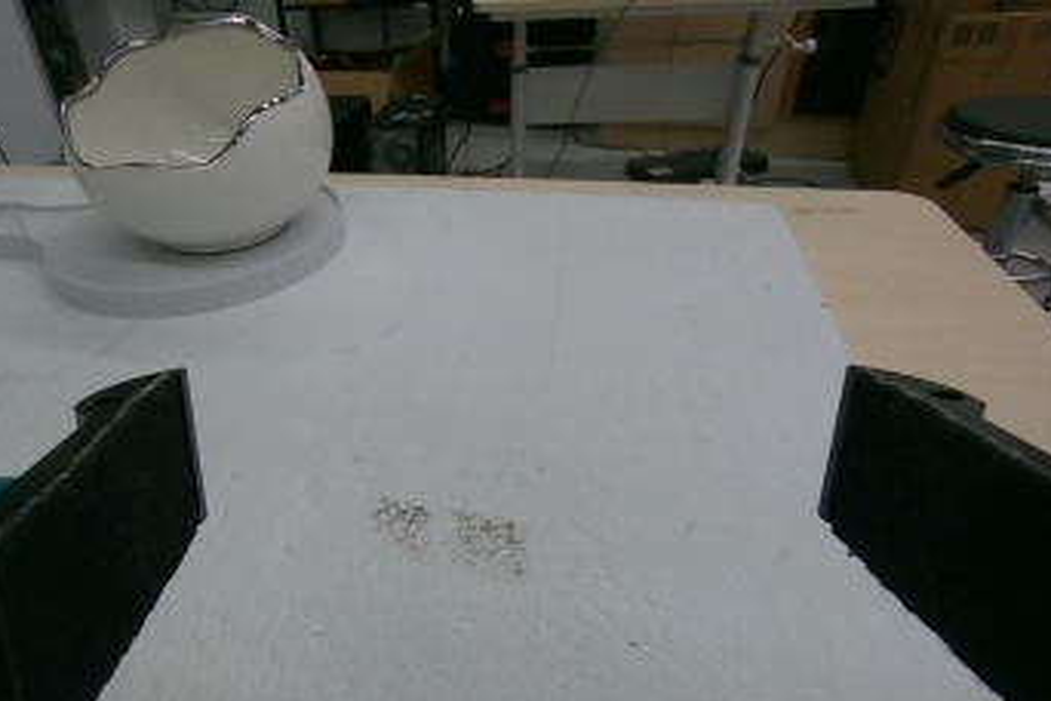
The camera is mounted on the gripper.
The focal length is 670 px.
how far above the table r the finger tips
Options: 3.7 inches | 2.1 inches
3.7 inches
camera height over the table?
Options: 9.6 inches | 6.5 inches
6.5 inches
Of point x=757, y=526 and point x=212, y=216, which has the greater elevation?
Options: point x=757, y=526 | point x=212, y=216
point x=212, y=216
